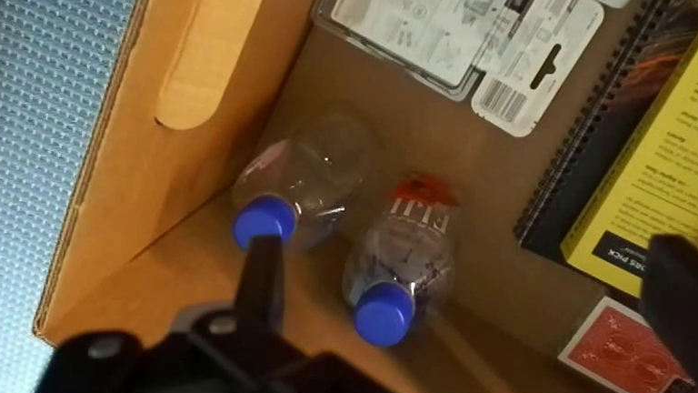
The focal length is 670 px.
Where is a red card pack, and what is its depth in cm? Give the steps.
Location: (615, 351)
Edges: (581, 326), (692, 391)
Size in the image = sqrt((692 - 581)**2 + (391 - 326)**2) = 129 px
Physical size ~ 9.2 cm
Distance from the camera = focal length * physical size / size in the image = 670 * 9.2 / 129 = 47.8 cm
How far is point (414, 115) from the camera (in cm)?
49.7
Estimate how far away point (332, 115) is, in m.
0.510
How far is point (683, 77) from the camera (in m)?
0.408
